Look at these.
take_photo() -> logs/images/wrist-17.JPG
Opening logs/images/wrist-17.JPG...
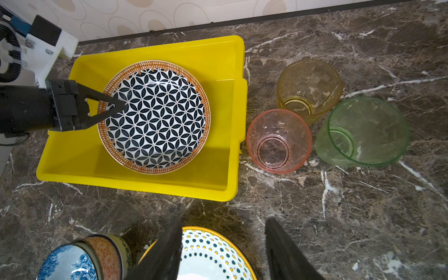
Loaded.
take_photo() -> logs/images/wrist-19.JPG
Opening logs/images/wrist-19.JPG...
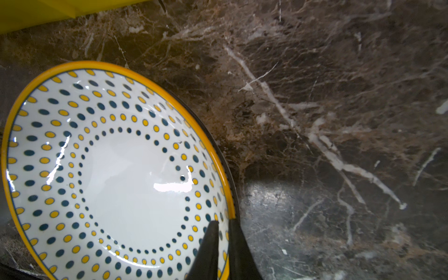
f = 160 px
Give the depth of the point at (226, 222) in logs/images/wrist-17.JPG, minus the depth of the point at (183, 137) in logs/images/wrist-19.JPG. 16.5 cm
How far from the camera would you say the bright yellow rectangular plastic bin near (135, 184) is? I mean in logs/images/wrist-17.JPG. About 23.1 cm
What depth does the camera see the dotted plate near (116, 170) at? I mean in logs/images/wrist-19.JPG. About 14.4 cm
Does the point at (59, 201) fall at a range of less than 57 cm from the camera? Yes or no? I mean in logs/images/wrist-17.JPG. Yes
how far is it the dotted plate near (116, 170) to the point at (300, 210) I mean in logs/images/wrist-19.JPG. About 16.5 cm
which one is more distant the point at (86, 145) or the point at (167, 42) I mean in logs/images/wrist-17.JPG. The point at (167, 42)
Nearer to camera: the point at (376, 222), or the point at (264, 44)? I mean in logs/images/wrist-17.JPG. The point at (376, 222)
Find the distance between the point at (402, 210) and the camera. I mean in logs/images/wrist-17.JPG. About 23.4 cm
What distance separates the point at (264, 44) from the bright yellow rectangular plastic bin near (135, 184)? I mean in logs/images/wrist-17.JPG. About 36.8 cm
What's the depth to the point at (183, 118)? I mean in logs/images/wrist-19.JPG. About 9.4 cm
